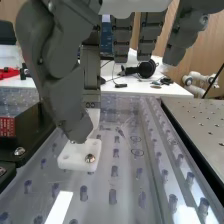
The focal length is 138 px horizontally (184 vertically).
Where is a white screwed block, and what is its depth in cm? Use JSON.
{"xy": [77, 159], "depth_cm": 13.5}
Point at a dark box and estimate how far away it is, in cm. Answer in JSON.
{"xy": [31, 125], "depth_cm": 18.7}
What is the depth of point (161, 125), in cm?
21.7
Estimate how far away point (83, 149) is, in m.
0.147
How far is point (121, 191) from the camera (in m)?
0.115
